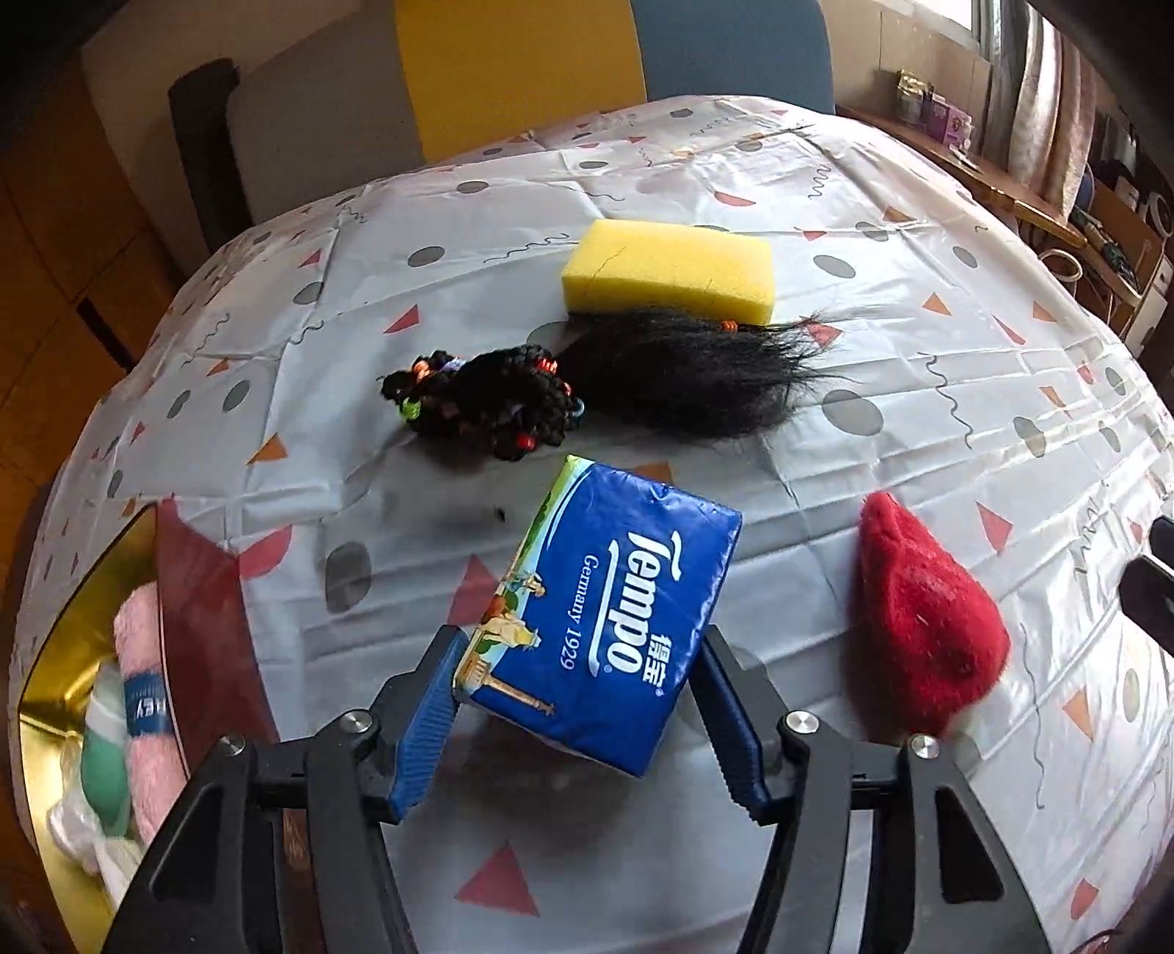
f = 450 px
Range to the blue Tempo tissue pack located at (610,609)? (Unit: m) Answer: That's 0.104 m.
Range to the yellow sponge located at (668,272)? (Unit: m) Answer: That's 0.188 m.
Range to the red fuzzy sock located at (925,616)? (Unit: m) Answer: That's 0.105 m.
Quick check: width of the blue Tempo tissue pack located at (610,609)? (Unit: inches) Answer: Something like 2.0 in.
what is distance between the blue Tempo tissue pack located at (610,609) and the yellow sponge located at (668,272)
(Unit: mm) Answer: They're about 163 mm apart.
